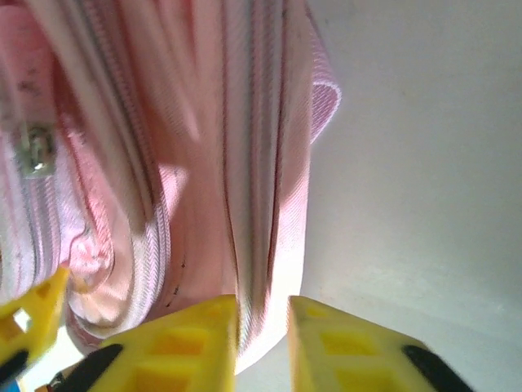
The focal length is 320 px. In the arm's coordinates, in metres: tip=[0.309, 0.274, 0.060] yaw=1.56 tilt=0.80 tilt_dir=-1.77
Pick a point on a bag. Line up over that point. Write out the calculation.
Bag: pixel (161, 120)
Where the gripper would land: (274, 304)
Error right in the image ≈ -0.040 m
Error up in the image ≈ 0.052 m
Image right, in the arm's axes = (cos(yaw), sin(yaw)) = (cos(1.56), sin(1.56)) = (0.011, 1.000)
Image up, in the arm's axes = (-sin(yaw), cos(yaw)) = (-1.000, 0.011)
Move = error right × image right + error up × image up = -0.040 × (0.011, 1.000) + 0.052 × (-1.000, 0.011) = (-0.052, -0.039) m
Goal = tip + move = (0.309, 0.274) + (-0.052, -0.039) = (0.257, 0.235) m
Length of the move = √((-0.052)² + (-0.039)²) = 0.065 m
Lined up already (within 0.02 m)? 0.065 ≥ 0.02, so no
